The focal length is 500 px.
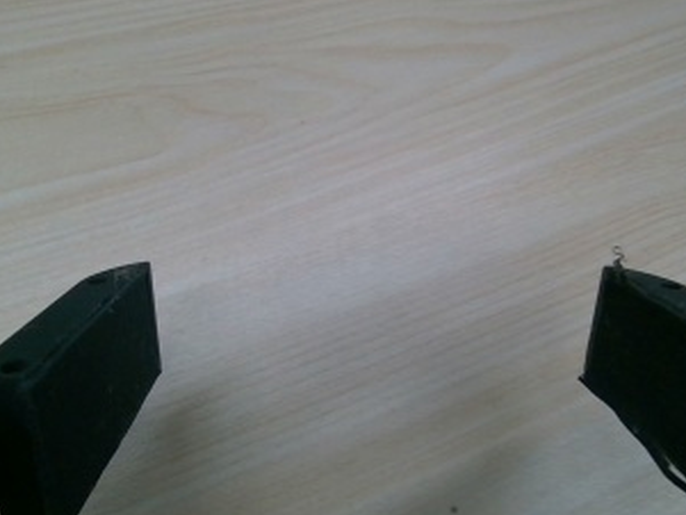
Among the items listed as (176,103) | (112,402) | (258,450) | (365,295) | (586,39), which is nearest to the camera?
(112,402)

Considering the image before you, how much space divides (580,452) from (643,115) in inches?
4.72

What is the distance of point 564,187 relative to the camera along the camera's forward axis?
149mm

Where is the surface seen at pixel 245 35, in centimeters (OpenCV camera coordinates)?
(-3.5, -7.8, 17.3)

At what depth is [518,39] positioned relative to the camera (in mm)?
185

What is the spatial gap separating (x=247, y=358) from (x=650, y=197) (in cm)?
12.7

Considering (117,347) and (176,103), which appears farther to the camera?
(176,103)

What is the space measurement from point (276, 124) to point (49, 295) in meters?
0.080

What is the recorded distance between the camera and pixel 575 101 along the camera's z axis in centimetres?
17.0

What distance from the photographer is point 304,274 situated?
0.125 m

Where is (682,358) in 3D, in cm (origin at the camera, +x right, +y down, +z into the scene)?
(5.0, 1.5, 7.4)

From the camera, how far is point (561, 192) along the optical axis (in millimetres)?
148

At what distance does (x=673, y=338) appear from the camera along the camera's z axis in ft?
0.247

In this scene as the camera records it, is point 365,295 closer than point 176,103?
Yes

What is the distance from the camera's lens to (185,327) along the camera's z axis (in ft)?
0.377

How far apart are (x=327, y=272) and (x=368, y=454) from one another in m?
0.045

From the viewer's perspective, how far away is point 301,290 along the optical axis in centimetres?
12.3

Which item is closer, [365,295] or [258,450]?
[258,450]

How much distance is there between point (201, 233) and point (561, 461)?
100 mm

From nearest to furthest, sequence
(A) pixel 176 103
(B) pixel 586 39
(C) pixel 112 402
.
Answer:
1. (C) pixel 112 402
2. (A) pixel 176 103
3. (B) pixel 586 39

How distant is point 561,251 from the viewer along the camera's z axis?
0.136m

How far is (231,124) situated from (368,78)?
0.050 metres

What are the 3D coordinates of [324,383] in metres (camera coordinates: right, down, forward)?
(-0.004, 0.029, 0.111)
